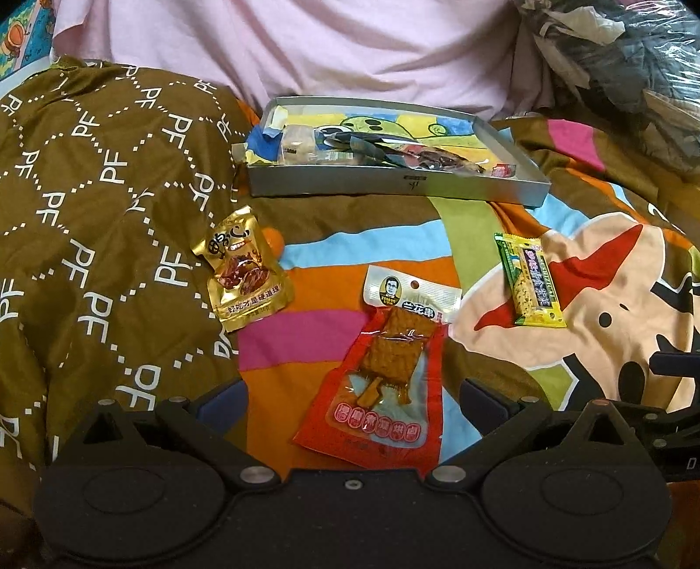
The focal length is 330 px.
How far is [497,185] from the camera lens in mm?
323

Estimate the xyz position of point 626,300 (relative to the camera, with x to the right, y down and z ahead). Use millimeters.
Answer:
(275, -2, 245)

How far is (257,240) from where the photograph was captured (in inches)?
9.83

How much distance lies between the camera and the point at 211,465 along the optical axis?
2.37 inches

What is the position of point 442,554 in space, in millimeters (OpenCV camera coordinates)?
(14, 40, 39)

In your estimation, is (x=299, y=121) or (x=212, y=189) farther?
(x=299, y=121)

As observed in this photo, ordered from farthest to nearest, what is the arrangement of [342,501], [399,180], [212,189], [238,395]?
[399,180], [212,189], [238,395], [342,501]

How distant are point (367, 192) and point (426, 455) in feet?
0.830

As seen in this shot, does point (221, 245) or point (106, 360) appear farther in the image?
point (221, 245)

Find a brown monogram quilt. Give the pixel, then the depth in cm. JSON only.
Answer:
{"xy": [88, 219], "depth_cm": 19.1}

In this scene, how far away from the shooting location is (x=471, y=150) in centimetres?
44.1

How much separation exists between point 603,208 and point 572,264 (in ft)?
0.372

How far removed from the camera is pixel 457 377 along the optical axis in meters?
0.215

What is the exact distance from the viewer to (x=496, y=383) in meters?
0.204

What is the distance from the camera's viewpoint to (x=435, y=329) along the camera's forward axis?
0.244m

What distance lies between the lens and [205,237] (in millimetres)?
252

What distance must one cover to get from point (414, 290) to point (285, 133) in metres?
0.220

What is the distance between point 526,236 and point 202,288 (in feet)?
1.085
